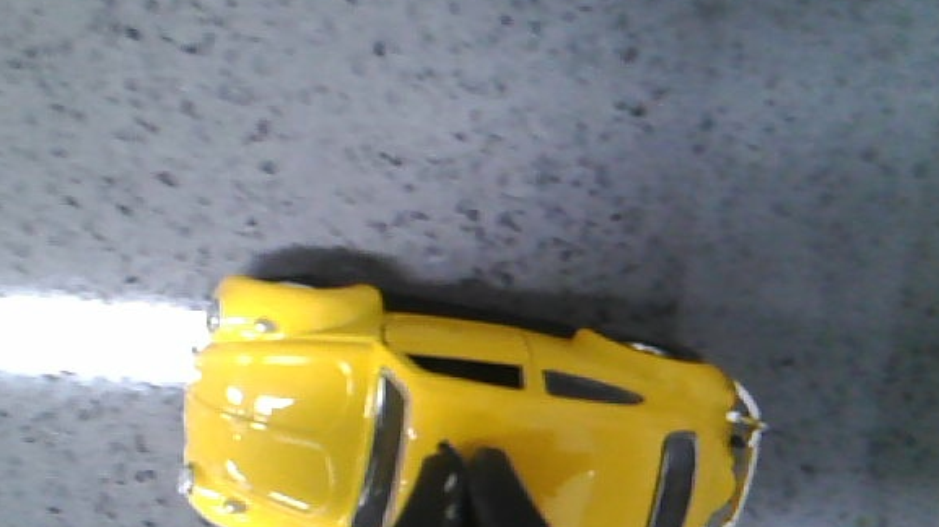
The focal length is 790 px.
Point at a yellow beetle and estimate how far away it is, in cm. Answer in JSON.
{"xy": [323, 394], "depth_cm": 13.0}
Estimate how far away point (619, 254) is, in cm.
16.4
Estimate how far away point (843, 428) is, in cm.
17.4
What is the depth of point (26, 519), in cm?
16.5
